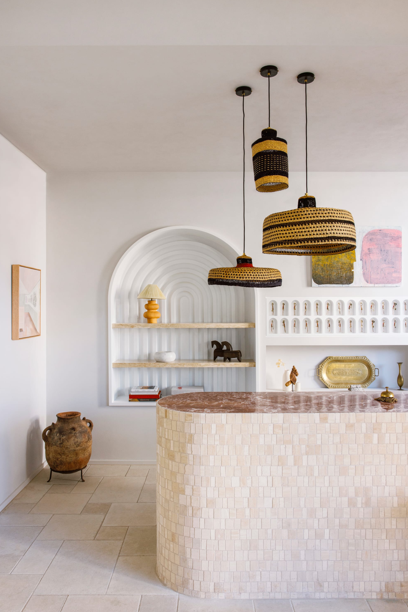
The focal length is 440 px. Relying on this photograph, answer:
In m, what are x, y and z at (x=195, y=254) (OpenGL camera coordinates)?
(-0.10, 0.57, -4.91)

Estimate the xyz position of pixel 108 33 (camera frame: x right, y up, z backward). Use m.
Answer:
(-0.51, 1.44, -2.34)

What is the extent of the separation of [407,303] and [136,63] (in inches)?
142

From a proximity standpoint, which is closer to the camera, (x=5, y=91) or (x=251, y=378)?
(x=5, y=91)

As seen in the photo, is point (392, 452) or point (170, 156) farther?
point (170, 156)

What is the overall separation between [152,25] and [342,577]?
3154mm

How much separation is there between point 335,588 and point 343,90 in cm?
297

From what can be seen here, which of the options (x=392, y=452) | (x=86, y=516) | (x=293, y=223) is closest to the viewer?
(x=293, y=223)

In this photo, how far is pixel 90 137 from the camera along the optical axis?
3625 mm

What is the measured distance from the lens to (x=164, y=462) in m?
2.54

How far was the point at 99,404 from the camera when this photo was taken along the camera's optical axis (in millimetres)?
4565

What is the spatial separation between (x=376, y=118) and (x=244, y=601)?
3314 millimetres

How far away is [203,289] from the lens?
4.90 m

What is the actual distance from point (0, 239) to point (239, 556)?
9.50 ft

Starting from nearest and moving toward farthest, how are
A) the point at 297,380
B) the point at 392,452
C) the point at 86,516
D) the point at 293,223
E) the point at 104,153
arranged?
the point at 293,223 < the point at 392,452 < the point at 86,516 < the point at 104,153 < the point at 297,380

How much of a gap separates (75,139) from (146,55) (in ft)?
4.80

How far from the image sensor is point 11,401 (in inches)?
147

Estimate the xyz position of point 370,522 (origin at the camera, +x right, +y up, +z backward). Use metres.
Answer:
(0.91, -1.18, -2.41)

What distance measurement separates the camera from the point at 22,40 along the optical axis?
2.33 metres

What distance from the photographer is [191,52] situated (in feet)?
7.84

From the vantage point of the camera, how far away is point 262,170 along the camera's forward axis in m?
2.49

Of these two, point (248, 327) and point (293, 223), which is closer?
point (293, 223)

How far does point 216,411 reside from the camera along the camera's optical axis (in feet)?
8.04
